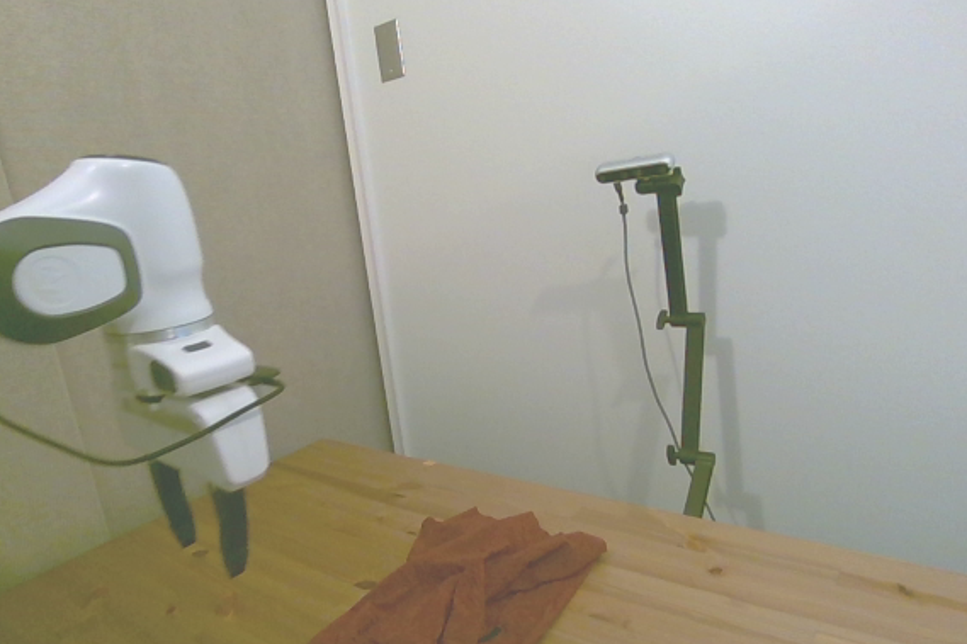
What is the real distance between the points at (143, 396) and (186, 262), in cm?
12.0
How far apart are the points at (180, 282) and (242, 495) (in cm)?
18.4
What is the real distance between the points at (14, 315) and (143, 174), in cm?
13.8
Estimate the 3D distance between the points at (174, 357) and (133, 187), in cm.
12.9
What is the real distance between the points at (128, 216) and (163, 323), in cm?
8.4
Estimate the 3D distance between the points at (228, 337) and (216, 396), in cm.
6.3
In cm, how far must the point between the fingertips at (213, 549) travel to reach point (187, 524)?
4.3
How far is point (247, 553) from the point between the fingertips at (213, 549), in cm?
5.0
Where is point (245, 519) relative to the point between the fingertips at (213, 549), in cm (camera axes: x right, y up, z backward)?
4.1, 3.8, 4.3
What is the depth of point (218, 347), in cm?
52.4
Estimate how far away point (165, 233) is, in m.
0.506
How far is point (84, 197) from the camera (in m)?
0.472
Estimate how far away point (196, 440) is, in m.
0.537
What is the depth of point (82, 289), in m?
0.455
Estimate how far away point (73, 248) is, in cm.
44.8
